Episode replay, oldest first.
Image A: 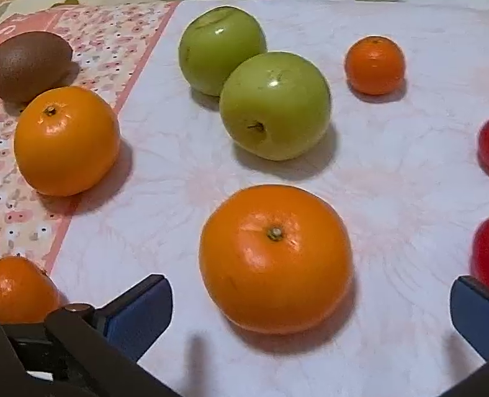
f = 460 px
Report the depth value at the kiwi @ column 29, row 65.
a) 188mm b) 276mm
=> b
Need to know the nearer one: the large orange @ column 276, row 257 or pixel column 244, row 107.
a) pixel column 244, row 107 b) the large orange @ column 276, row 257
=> b
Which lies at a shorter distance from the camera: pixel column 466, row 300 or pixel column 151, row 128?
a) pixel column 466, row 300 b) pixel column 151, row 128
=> a
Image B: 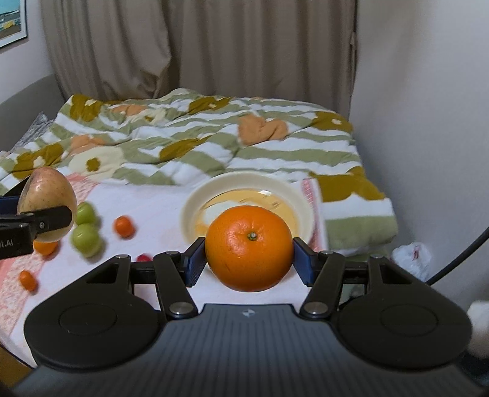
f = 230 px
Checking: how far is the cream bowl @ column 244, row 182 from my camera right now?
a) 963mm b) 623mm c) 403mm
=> c
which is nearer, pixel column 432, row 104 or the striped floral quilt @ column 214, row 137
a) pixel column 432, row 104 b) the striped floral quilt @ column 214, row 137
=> a
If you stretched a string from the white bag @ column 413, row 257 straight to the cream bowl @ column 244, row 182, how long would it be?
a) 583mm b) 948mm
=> a
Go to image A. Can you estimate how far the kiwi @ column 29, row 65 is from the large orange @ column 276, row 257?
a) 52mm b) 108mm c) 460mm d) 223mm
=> d
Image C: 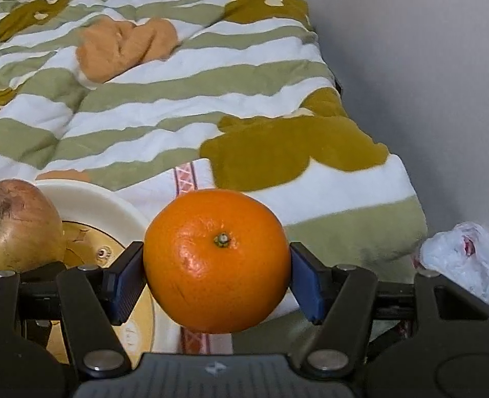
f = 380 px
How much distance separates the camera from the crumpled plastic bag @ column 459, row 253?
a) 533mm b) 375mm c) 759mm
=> a
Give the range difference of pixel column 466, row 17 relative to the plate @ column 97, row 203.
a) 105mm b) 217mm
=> b
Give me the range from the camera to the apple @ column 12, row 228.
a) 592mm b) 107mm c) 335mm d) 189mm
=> d
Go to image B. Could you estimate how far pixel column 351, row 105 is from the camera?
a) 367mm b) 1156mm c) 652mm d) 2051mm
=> b
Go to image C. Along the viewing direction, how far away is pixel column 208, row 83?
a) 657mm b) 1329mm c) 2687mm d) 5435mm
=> a
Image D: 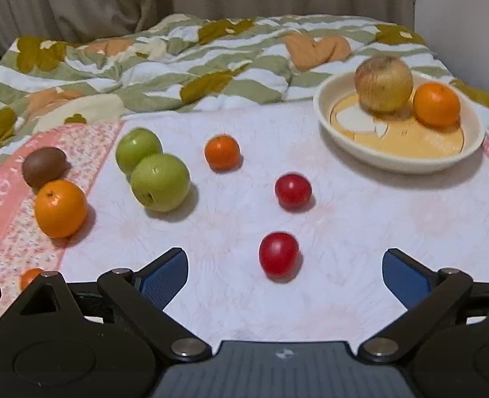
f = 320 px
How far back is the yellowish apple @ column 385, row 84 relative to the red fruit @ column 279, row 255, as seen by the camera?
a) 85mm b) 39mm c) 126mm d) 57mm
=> a
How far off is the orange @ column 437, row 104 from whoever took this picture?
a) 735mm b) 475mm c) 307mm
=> c
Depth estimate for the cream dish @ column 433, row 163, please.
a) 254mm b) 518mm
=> a
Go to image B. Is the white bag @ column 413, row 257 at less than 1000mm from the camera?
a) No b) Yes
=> b
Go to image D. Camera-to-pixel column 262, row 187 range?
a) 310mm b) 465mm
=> a
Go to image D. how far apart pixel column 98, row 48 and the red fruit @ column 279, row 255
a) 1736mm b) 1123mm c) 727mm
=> b
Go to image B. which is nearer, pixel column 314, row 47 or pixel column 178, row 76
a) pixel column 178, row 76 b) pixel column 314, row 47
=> b
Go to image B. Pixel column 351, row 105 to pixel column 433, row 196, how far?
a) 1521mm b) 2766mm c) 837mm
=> c
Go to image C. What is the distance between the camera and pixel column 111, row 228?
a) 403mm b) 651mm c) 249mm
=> c
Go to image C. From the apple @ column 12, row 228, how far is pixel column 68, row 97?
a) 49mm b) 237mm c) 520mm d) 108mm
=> c
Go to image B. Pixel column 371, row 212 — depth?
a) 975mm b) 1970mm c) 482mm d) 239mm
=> c
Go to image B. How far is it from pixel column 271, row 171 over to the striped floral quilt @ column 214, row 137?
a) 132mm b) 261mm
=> b
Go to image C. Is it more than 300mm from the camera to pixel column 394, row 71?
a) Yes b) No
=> a
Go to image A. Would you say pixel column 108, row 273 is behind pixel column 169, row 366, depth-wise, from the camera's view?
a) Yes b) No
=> a
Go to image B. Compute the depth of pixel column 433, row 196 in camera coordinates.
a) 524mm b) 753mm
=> a
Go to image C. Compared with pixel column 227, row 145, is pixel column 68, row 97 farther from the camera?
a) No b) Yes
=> b
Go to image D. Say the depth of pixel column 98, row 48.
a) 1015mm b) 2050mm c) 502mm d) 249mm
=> a
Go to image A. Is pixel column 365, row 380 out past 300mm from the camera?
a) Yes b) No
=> b
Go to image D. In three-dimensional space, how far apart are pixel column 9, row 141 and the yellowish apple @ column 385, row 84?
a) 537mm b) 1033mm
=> b
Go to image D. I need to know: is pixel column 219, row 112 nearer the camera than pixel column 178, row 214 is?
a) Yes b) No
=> b
